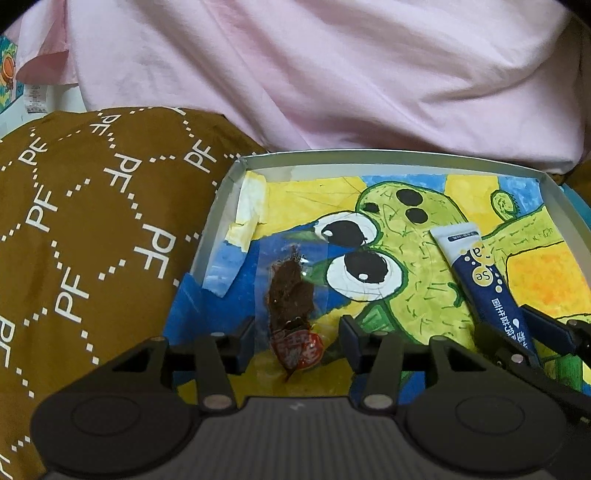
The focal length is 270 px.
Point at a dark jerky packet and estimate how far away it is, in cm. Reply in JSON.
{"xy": [298, 347], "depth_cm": 15.0}
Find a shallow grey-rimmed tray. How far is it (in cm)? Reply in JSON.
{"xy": [313, 164], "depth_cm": 25.4}
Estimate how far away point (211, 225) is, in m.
0.20
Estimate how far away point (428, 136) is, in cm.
24.5
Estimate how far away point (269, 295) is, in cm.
16.6
